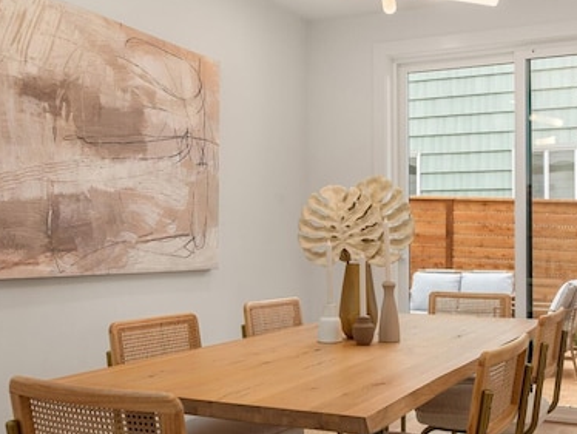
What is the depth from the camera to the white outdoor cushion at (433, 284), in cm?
493.0
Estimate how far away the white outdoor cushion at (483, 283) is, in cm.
481.6
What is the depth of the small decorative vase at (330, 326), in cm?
248.2
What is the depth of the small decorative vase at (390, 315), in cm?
248.8
